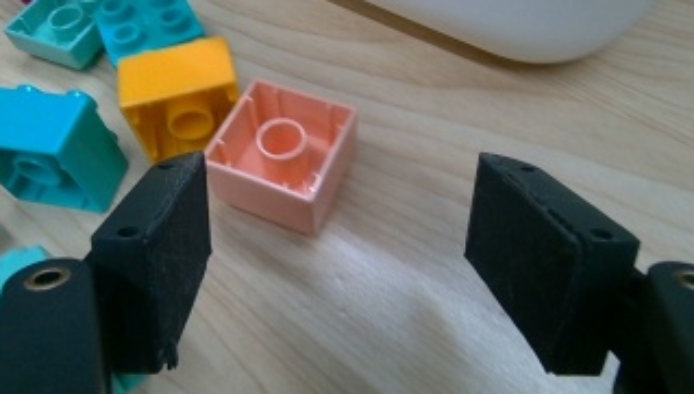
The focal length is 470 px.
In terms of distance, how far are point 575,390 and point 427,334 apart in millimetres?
34

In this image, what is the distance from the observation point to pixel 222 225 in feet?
0.44

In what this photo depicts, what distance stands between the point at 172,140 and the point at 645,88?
154 mm

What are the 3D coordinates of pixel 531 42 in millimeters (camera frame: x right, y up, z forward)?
(56, 47, 148)

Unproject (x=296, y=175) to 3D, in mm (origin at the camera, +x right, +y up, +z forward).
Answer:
(-13, 6, 125)

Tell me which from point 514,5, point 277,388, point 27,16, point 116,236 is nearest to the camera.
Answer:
point 116,236

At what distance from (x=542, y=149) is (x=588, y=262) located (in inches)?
3.44

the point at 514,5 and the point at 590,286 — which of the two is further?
the point at 514,5

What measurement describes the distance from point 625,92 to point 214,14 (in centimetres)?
15.0

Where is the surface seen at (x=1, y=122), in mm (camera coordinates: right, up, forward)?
(-90, 19, 113)

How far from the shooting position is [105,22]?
0.492 ft

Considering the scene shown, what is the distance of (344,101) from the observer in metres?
0.16

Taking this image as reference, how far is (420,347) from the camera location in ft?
0.39

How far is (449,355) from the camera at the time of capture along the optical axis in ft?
0.39

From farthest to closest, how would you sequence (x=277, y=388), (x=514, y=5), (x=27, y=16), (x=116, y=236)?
(x=27, y=16) → (x=514, y=5) → (x=277, y=388) → (x=116, y=236)

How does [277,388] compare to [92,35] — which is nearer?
[277,388]

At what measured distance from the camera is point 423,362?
0.386 ft

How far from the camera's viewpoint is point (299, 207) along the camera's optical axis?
11.9cm

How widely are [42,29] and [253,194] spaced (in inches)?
4.71

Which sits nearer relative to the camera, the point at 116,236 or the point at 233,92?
the point at 116,236

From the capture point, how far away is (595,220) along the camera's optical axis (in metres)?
0.07

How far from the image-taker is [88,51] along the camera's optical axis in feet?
0.52

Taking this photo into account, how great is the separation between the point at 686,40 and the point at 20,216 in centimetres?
23.0
